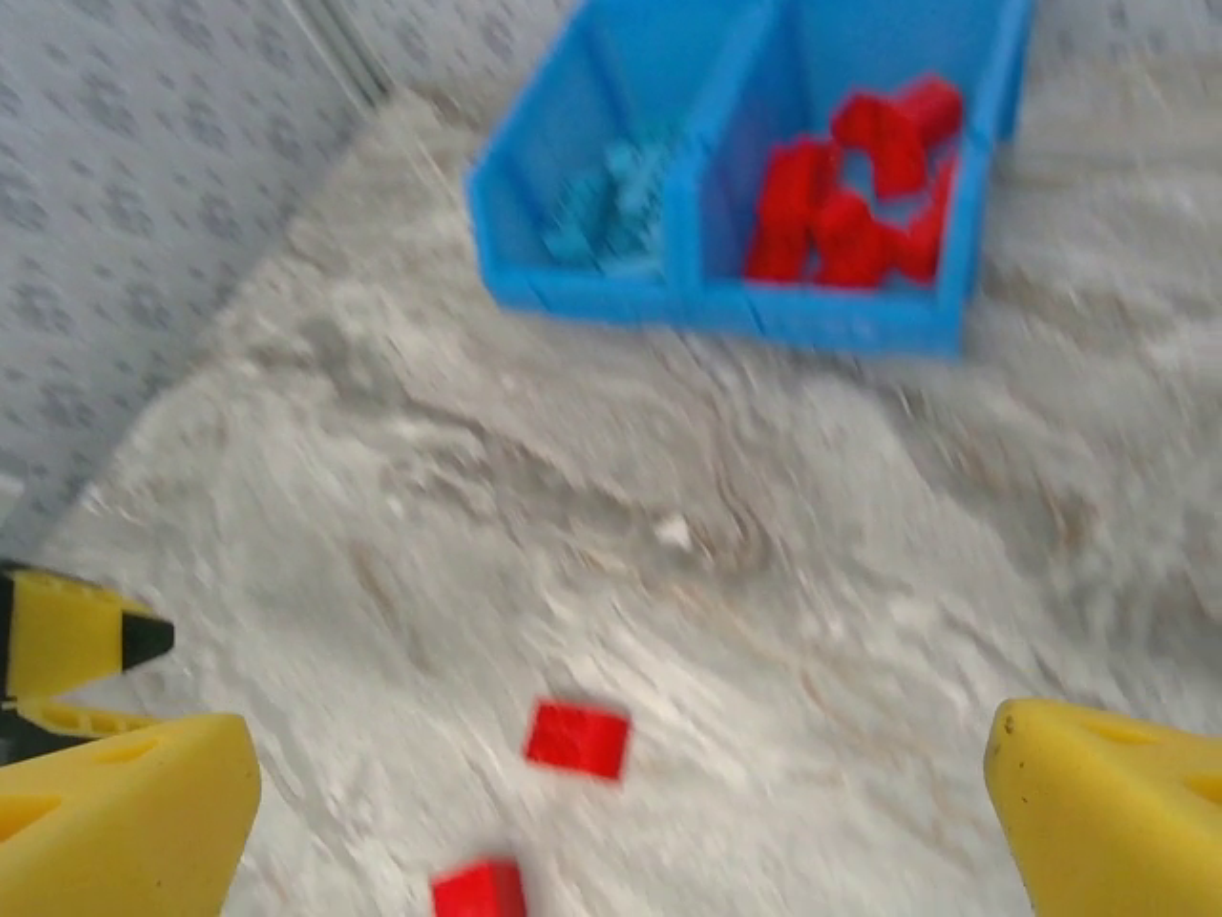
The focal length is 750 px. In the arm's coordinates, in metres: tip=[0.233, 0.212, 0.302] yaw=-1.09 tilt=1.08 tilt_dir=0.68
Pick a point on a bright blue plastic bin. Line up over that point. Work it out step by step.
Bright blue plastic bin: at (745, 75)
Where the gripper would land: (852, 901)
Offset right in the picture ≈ 0.029 m (as if seen from straight overhead; perspective puts the point's pixel left of the landing spot)
Offset up in the picture ≈ 0.412 m
Picture right, in the arm's axes = (cos(yaw), sin(yaw)) = (cos(-1.09), sin(-1.09)) = (0.462, -0.887)
Picture up, in the arm's axes = (-sin(yaw), cos(yaw)) = (0.887, 0.462)
Move = offset right · picture right + offset up · picture up = 0.029 · (0.462, -0.887) + 0.412 · (0.887, 0.462) = (0.379, 0.165) m
Goal = tip + move = (0.233, 0.212) + (0.379, 0.165) = (0.612, 0.377) m
Distance to move = √(0.379² + 0.165²) = 0.413 m
Lined up to begin with (within 0.02 m)? 0.413 ≥ 0.02, so no
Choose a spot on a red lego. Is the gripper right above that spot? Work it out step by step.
Red lego: at (575, 736)
Where the gripper would land: (852, 901)
Offset right in the picture ≈ -0.117 m
Offset up in the picture ≈ 0.074 m
Picture right, in the arm's axes = (cos(yaw), sin(yaw)) = (cos(-1.09), sin(-1.09)) = (0.462, -0.887)
Picture up, in the arm's axes = (-sin(yaw), cos(yaw)) = (0.887, 0.462)
Move = offset right · picture right + offset up · picture up = -0.117 · (0.462, -0.887) + 0.074 · (0.887, 0.462) = (0.012, 0.138) m
Goal = tip + move = (0.233, 0.212) + (0.012, 0.138) = (0.245, 0.350) m
Distance to move = √(0.012² + 0.138²) = 0.139 m
Lined up (within 0.02 m)? 0.139 ≥ 0.02, so no
